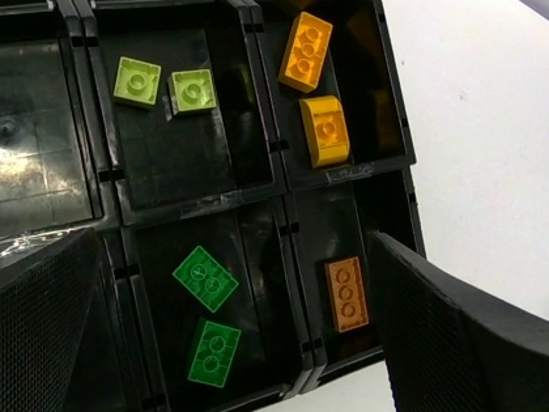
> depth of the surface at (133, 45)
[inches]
16.1 in
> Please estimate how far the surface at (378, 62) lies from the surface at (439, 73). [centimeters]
14.1 cm
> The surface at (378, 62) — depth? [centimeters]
43.2 cm
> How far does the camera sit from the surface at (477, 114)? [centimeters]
56.1 cm
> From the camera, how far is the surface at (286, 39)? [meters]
0.462 m
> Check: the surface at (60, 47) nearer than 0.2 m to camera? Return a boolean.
False
